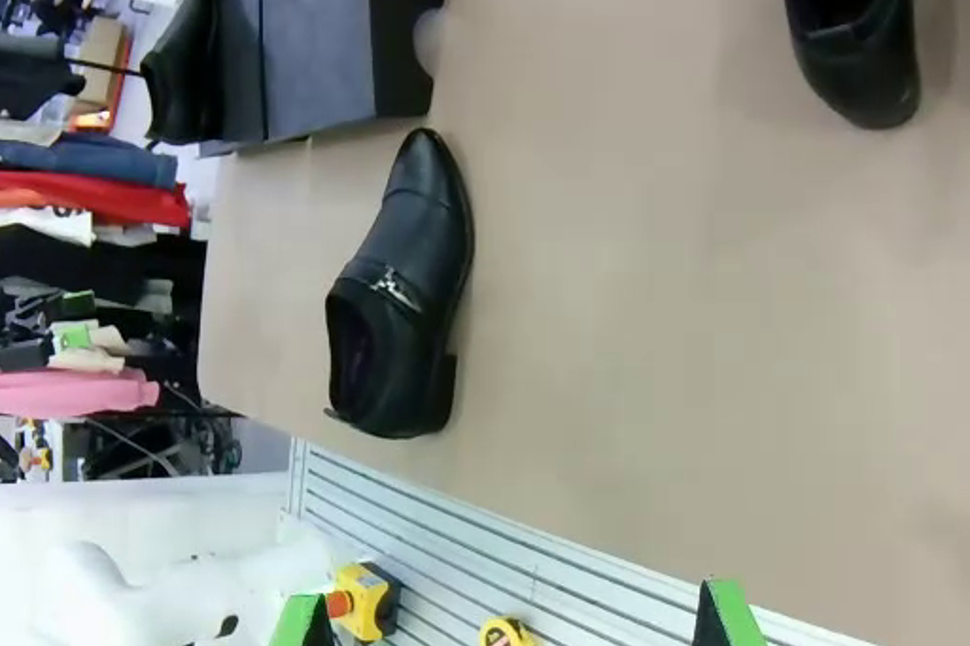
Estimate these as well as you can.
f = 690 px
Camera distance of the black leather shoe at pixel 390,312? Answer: Around 0.533 metres
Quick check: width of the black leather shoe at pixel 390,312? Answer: Around 0.100 metres
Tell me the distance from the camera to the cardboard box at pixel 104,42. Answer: Around 4.049 metres
